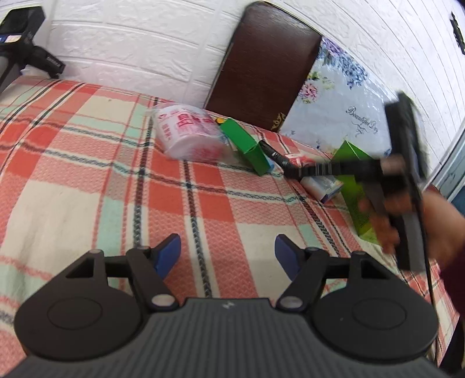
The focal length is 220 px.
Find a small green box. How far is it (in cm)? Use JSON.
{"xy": [244, 145], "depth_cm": 23.8}
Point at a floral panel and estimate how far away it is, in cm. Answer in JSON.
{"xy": [340, 110], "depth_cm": 45.7}
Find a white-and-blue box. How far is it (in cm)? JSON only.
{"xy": [323, 186], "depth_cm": 29.2}
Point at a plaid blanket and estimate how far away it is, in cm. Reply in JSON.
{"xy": [87, 174], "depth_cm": 16.7}
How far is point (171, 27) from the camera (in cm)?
30.2
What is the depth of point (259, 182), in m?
0.272
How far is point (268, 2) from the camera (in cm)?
28.7
